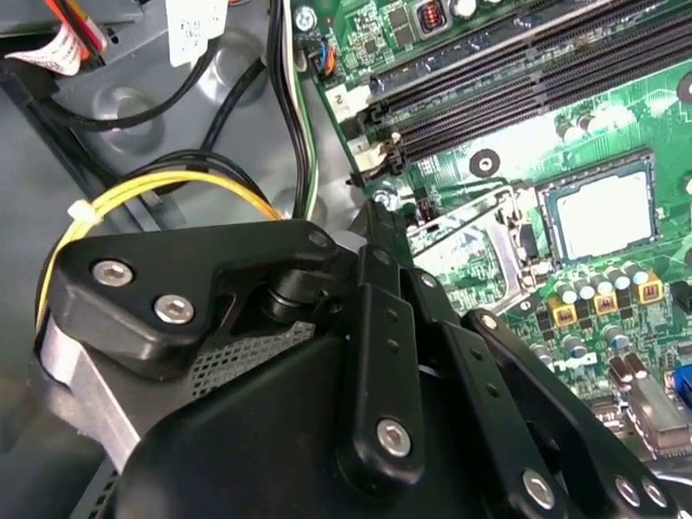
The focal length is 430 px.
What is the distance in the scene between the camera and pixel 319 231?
0.119m

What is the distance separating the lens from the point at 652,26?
0.141m

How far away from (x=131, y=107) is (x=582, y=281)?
0.212 metres

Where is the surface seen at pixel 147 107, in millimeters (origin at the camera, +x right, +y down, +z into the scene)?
(-83, -63, 179)

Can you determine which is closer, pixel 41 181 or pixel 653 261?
pixel 41 181

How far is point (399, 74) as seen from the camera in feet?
0.458

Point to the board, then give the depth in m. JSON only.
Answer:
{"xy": [541, 136], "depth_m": 0.164}

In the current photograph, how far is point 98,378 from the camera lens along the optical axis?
0.069 m

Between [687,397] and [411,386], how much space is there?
22.2cm

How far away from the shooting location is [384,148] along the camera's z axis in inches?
6.13

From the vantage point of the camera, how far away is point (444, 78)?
14.9 centimetres

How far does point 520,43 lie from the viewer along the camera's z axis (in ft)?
0.464

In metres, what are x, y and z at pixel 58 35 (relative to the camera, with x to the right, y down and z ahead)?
(-0.068, -0.053, 0.100)

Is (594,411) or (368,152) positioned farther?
(594,411)

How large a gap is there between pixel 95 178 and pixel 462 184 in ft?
0.532

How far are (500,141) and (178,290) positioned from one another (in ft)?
0.448

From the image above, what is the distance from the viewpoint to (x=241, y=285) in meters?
0.097

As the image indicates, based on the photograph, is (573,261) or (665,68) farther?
(573,261)
